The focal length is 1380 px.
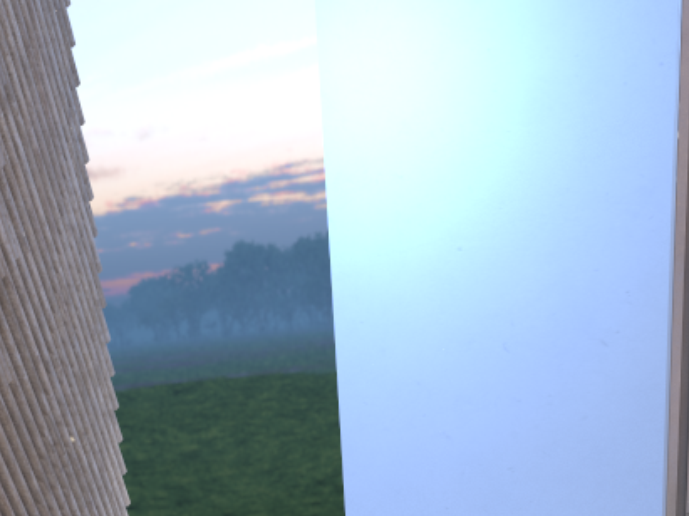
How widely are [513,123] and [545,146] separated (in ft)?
0.77

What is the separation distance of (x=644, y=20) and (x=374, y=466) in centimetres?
285

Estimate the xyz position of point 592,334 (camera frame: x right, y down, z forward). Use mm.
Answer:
(1550, 445, 9466)

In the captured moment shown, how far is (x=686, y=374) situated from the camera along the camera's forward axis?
10.8ft

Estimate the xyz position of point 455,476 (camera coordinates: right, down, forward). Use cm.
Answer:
(75, 130, 956)

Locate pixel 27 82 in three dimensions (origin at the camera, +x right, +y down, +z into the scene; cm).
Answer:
(-92, -46, 466)

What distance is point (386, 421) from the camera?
31.6ft

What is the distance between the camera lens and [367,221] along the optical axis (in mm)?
9700

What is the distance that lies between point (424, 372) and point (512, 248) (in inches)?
34.1

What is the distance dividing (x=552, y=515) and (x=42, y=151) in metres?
5.58

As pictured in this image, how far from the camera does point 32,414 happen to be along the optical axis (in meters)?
4.16

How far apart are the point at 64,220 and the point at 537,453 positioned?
5.24m

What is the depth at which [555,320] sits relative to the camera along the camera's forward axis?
9504 millimetres

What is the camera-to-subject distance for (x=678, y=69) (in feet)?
11.0

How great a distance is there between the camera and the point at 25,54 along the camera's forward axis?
4.62m

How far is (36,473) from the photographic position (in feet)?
13.4

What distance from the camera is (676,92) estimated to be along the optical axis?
11.1ft
